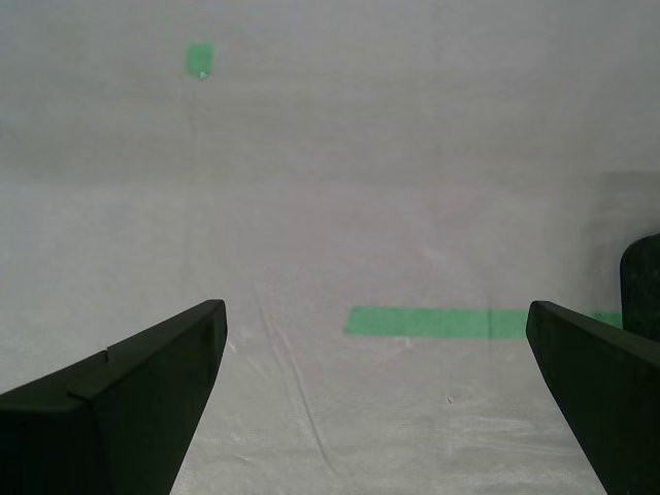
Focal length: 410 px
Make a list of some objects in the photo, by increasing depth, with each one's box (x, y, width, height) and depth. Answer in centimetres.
green tape strip: [344, 306, 278, 33], 27.0 cm
green tape strip: [186, 43, 27, 36], 29.6 cm

